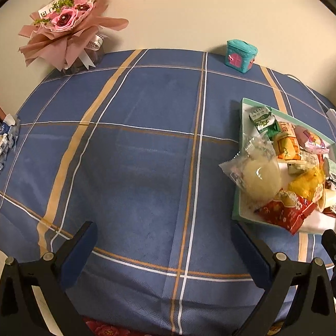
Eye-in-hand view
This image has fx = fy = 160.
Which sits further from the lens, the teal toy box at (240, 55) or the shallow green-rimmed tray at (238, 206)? The teal toy box
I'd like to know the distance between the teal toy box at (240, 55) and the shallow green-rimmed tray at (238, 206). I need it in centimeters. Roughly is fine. About 40 centimetres
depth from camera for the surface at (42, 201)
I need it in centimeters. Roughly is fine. About 21 centimetres
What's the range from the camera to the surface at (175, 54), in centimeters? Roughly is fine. About 40 centimetres
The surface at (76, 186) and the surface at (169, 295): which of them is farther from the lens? The surface at (76, 186)
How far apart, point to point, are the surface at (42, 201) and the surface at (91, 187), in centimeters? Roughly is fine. About 11 centimetres
